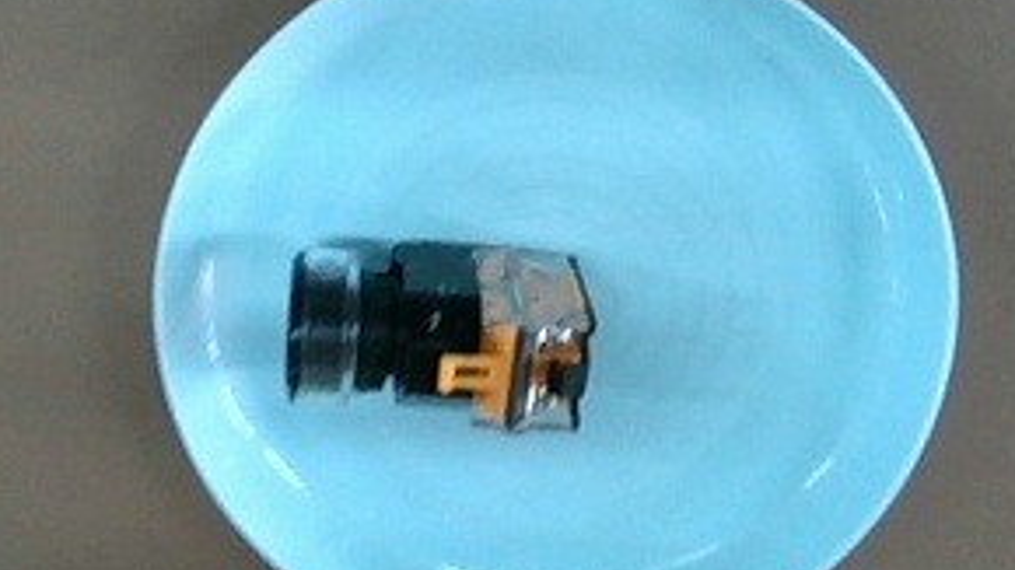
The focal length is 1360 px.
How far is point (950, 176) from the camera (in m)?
0.32
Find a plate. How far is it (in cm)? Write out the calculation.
Location: (607, 96)
Endpoints: (155, 298), (957, 298)
Span in the image = 957 - 155 = 802 px
Real span: about 18.4 cm
Distance = focal length * real span / span in the image = 1360 * 18.4 / 802 = 31.2 cm
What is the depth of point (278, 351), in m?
0.33
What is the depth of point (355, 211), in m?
0.33
